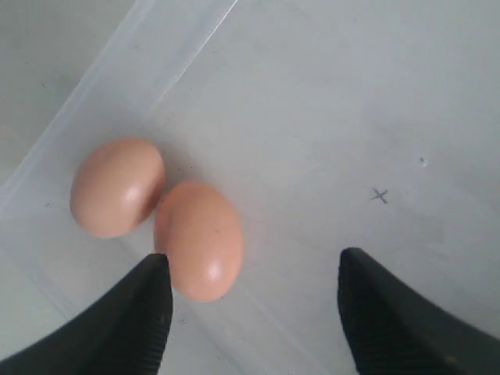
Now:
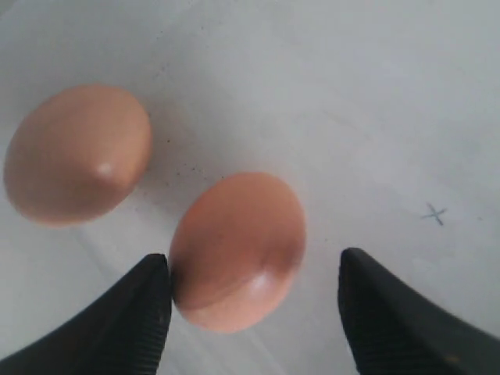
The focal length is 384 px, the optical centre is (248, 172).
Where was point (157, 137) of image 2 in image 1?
[169, 170]
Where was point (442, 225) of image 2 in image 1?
[386, 203]
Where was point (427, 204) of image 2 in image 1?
[372, 189]
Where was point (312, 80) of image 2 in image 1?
[273, 112]
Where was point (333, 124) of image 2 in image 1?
[293, 141]
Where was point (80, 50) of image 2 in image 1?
[108, 117]
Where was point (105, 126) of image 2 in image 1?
[130, 166]
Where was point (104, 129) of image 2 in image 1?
[130, 167]
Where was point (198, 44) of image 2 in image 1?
[190, 99]
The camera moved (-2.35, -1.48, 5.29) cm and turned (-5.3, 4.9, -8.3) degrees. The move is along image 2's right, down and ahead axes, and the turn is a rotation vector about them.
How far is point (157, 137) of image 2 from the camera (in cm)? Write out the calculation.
Match in image 1: (169, 170)
Lens distortion: small
Without the rotation = (169, 170) rotated by (5.3, -4.9, 8.3) degrees = (137, 120)
Shift in x = 137 - 157 = -20 px
Pixels from centre = 137 - 248 = -111 px
Depth = (focal length * move right - pixels from centre * move ahead) / shift = (384 * (-2.35) - (-111) * 5.29) / (-20) = (-902.4 - (-587.19)) / (-20) = -315.21 / (-20) = 15.8 cm
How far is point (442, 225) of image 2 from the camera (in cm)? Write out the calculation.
Match in image 1: (386, 203)
Lens distortion: small
Without the rotation = (386, 203) rotated by (5.3, -4.9, 8.3) degrees = (346, 184)
Shift in x = 346 - 442 = -96 px
Pixels from centre = 346 - 248 = 98 px
Depth = (focal length * move right - pixels from centre * move ahead) / shift = (384 * (-2.35) - 98 * 5.29) / (-96) = (-902.4 - 518.42) / (-96) = -1420.82 / (-96) = 14.8 cm
